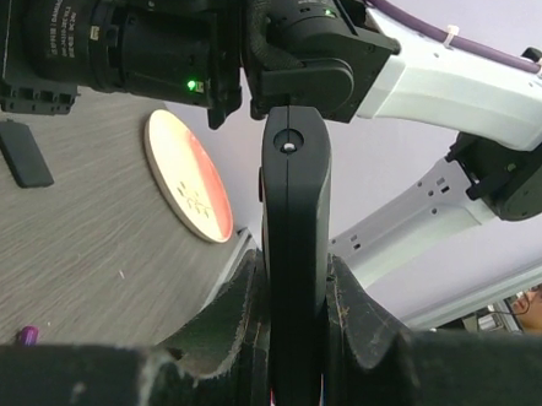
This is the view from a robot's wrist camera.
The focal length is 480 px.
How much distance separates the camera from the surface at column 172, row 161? Its depth is about 66.7 cm.
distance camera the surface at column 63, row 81 Estimated at 28.3 cm.
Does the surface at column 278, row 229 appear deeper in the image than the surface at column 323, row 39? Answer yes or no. No
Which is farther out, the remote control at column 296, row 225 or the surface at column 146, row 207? My answer is the surface at column 146, row 207.
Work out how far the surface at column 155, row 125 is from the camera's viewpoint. I'd say 66.4 cm.
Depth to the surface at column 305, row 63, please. It's about 25.4 cm away.
